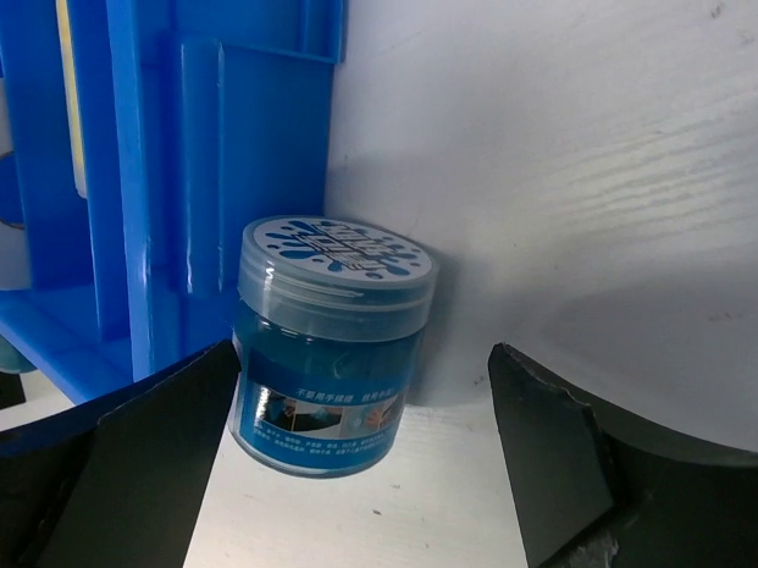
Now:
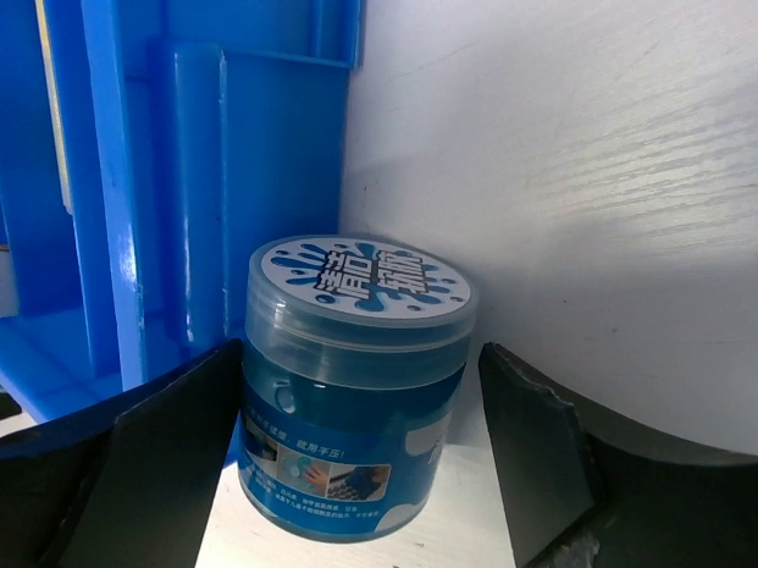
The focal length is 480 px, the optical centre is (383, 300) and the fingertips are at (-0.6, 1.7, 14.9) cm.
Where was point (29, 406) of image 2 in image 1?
[44, 363]
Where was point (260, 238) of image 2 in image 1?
[252, 214]
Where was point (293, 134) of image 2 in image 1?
[283, 119]
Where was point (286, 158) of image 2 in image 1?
[276, 140]
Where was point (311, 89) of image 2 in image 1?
[300, 79]
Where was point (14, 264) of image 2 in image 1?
[28, 241]
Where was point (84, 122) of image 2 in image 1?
[99, 105]
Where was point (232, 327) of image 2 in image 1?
[226, 284]
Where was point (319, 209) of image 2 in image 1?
[306, 192]
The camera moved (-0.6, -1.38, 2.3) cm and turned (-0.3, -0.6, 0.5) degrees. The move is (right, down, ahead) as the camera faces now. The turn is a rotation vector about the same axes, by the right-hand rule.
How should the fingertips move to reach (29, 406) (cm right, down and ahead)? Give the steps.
In image 1: (44, 363)
Lens distortion: small
With the camera's turn undone = (44, 363) rotated by (0.3, 0.6, -0.5) degrees = (52, 363)
Shift in y = 363 - 406 = -43 px
Pixels from centre = 363 - 300 = 63 px
Depth = (focal length * move down - pixels from centre * move ahead) / shift = (480 * (-1.38) - 63 * 2.3) / (-43) = (-662.4 - 144.9) / (-43) = -807.3 / (-43) = 18.8 cm
Right of the camera ~ -14.1 cm
Down from the camera ~ 4.2 cm
Offset = (right, down, depth) - fingertips = (-14.1, 4.2, 18.8) - (-0.6, 1.7, 14.9) = (-13.5, 2.5, 3.9) cm
Between the fingers? no
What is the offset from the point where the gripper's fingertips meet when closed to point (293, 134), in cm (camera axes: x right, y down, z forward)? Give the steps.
In image 1: (283, 119)
Lens distortion: small, but the point shifts too little to triangulate reliably
Estimated depth ~ 14.0 cm
Right of the camera = (x - centre x) * depth / focal length = (293 - 383) * 14.0 / 480 = -2.6 cm
Down from the camera = (y - centre y) * depth / focal length = (134 - 300) * 14.0 / 480 = -4.8 cm
Offset = (right, down, depth) - fingertips = (-2.6, -4.8, 14.0) - (-0.6, 1.7, 14.9) = (-2.0, -6.5, -0.9) cm
Between the fingers? no
